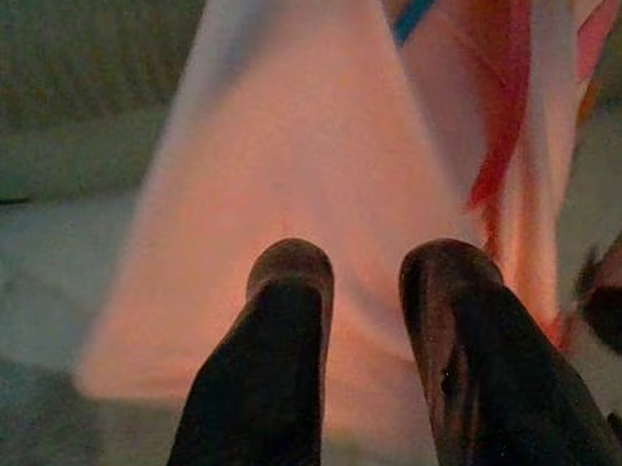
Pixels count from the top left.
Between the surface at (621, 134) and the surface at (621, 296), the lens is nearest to the surface at (621, 296).
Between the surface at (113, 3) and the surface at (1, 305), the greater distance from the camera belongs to the surface at (1, 305).
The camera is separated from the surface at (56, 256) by 86.2 cm.
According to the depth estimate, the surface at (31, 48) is 54.7 cm from the camera.
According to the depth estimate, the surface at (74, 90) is 59.4 cm from the camera.
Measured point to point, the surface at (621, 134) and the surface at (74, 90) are 85.8 cm apart.
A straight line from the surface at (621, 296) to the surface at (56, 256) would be 81.1 cm long.
